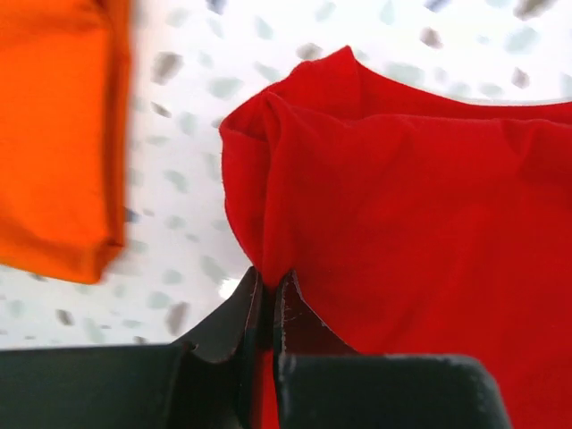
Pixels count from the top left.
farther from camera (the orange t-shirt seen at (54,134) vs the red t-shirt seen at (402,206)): The orange t-shirt.
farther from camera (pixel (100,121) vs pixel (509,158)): Pixel (100,121).
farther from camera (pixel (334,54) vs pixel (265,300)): Pixel (334,54).
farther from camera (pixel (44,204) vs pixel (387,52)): Pixel (44,204).
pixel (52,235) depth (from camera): 22.5 cm.
